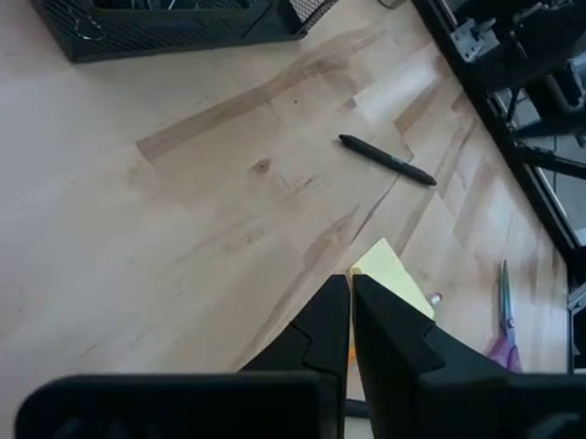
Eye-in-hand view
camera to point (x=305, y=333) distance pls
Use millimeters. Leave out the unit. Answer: 70
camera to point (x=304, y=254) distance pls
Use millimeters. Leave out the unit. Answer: 254
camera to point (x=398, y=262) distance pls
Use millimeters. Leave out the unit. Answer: 318
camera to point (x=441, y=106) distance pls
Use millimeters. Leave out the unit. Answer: 519
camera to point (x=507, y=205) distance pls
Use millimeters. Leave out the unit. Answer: 553
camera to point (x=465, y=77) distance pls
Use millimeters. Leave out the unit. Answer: 600
